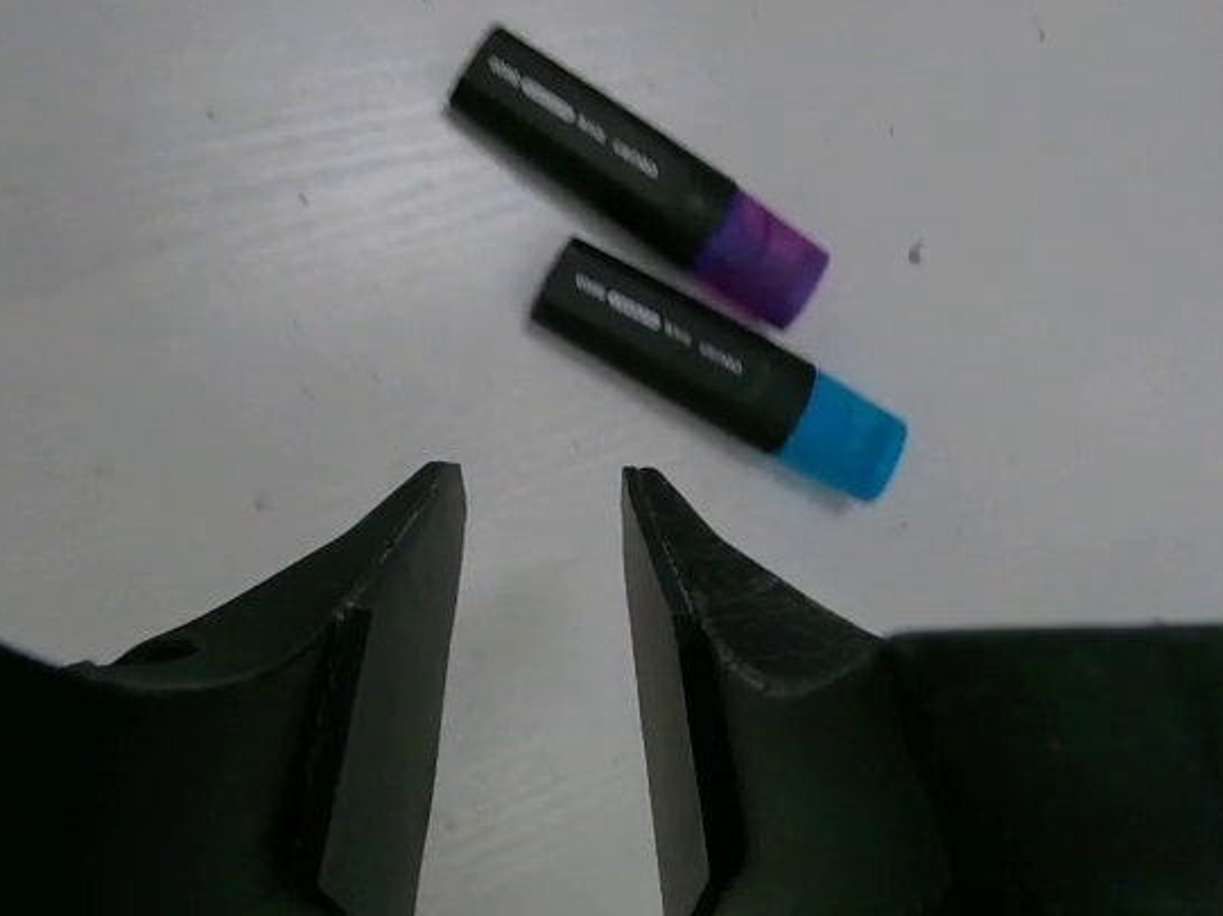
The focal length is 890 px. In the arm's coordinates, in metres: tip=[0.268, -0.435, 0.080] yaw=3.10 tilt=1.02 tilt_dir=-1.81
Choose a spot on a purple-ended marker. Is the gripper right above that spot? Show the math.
Purple-ended marker: at (518, 96)
Where the gripper would land: (463, 479)
Offset right in the picture ≈ 0.010 m
Offset up in the picture ≈ 0.093 m
Picture right, in the arm's axes = (cos(yaw), sin(yaw)) = (cos(3.10), sin(3.10)) = (-0.999, 0.042)
Picture up, in the arm's axes = (-sin(yaw), cos(yaw)) = (-0.042, -0.999)
Move = offset right × picture right + offset up × picture up = 0.010 × (-0.999, 0.042) + 0.093 × (-0.042, -0.999) = (-0.014, -0.092) m
New position = tip + move = (0.268, -0.435) + (-0.014, -0.092) = (0.254, -0.527) m
Length of the move = √((-0.014)² + (-0.092)²) = 0.093 m
Lined up (within 0.02 m)? 0.093 ≥ 0.02, so no
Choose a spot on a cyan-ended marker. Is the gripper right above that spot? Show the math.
Cyan-ended marker: at (715, 367)
Where the gripper would land: (463, 479)
Offset right in the picture ≈ 0.061 m
Offset up in the picture ≈ 0.028 m
Picture right, in the arm's axes = (cos(yaw), sin(yaw)) = (cos(3.10), sin(3.10)) = (-0.999, 0.042)
Picture up, in the arm's axes = (-sin(yaw), cos(yaw)) = (-0.042, -0.999)
Move = offset right × picture right + offset up × picture up = 0.061 × (-0.999, 0.042) + 0.028 × (-0.042, -0.999) = (-0.062, -0.025) m
New position = tip + move = (0.268, -0.435) + (-0.062, -0.025) = (0.206, -0.460) m
Length of the move = √((-0.062)² + (-0.025)²) = 0.067 m
Lined up (within 0.02 m)? 0.067 ≥ 0.02, so no
